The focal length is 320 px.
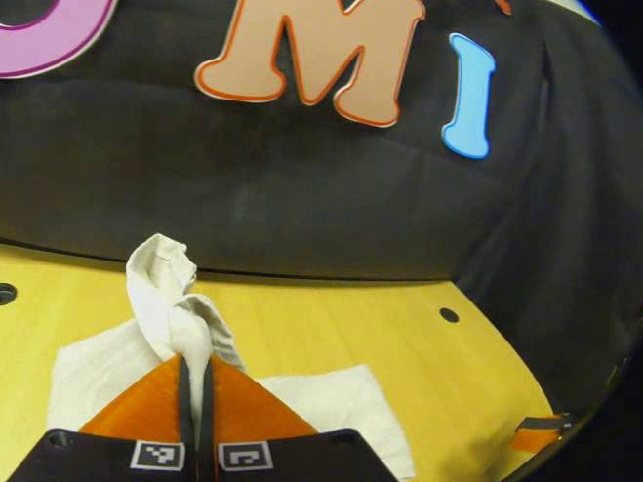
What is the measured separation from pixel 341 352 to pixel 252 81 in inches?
17.04

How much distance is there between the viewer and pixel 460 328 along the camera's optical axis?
2.062ft

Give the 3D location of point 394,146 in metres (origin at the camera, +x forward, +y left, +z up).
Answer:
(0.440, -0.117, 0.150)

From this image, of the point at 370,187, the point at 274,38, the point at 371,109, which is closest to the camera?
the point at 274,38

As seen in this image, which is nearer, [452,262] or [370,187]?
[370,187]

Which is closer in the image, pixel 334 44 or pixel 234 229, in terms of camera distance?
pixel 334 44

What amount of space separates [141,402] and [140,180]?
0.341m

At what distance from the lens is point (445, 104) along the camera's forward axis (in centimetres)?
43.2

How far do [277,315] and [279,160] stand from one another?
268 mm

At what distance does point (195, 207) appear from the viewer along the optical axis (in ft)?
1.301

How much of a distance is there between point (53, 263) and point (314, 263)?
1.491ft

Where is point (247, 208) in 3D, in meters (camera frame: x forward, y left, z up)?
(0.426, 0.103, 0.052)

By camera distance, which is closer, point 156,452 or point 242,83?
point 156,452

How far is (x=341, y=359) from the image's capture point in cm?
44.0

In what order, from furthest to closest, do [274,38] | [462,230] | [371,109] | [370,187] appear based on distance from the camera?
[462,230]
[370,187]
[371,109]
[274,38]

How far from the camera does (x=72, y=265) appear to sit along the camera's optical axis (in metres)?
0.387

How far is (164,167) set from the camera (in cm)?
33.7

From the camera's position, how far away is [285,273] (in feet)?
1.795

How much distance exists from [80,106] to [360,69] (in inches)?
13.71

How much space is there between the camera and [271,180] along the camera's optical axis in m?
0.409

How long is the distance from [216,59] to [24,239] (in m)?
0.422

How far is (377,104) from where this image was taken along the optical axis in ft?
1.276

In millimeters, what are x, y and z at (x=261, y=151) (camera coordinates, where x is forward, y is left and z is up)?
(376, 71, 128)
